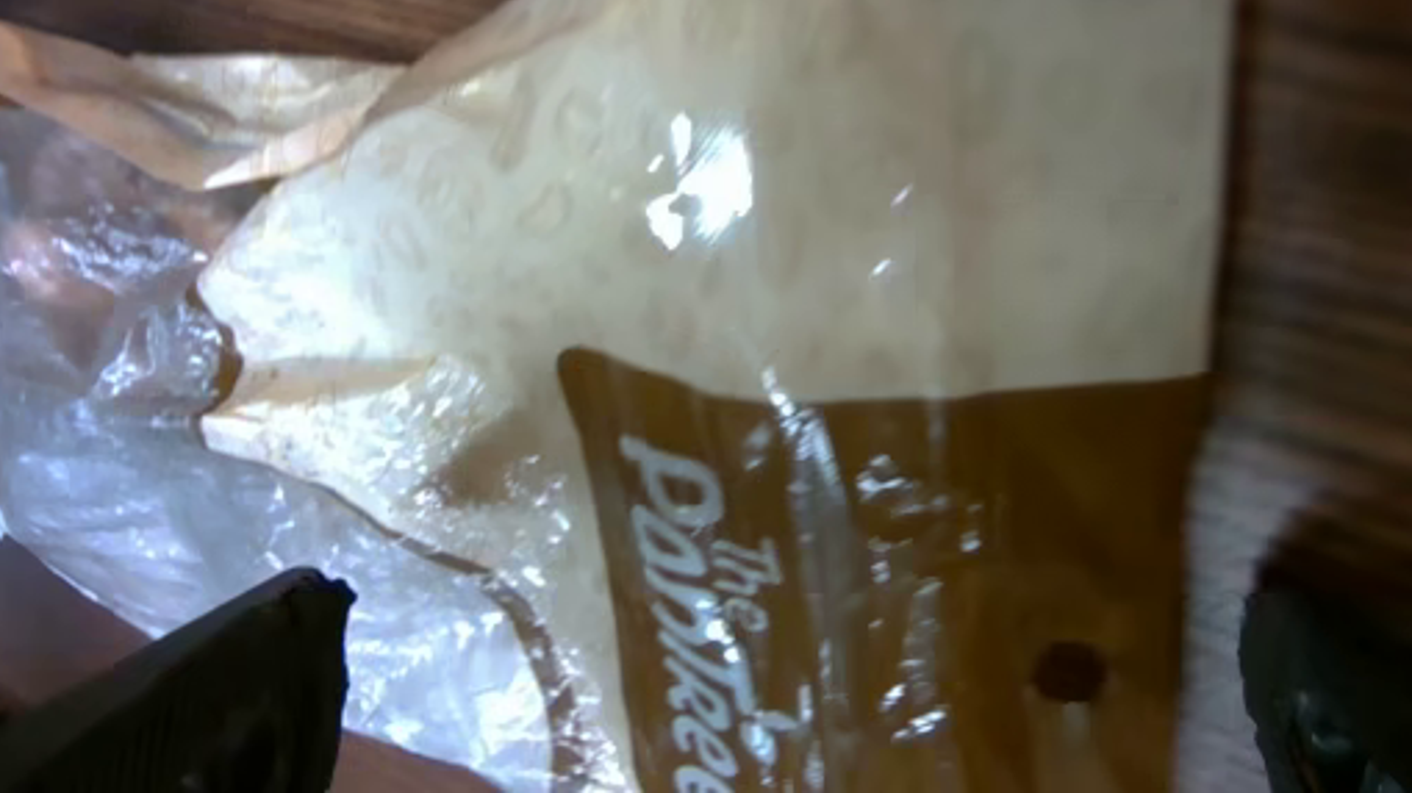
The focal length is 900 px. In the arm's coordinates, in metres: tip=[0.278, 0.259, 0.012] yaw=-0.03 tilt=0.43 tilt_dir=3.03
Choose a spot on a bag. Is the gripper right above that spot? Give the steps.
Bag: pixel (853, 212)
Going straight down, the gripper lands at: (814, 620)
Error right in the image: about 0.005 m
Error up in the image: about 0.047 m
Image right, in the arm's axes = (cos(yaw), sin(yaw)) = (cos(-0.03), sin(-0.03)) = (1.000, -0.030)
Image up, in the arm's axes = (-sin(yaw), cos(yaw)) = (0.030, 1.000)
Move = error right * image right + error up * image up = 0.005 * (1.000, -0.030) + 0.047 * (0.030, 1.000) = (0.006, 0.047) m
New position = tip + move = (0.278, 0.259) + (0.006, 0.047) = (0.284, 0.306) m
Distance to move = sqrt(0.006^2 + 0.047^2) = 0.047 m
Lined up (within 0.02 m)? 0.047 >= 0.02, so no
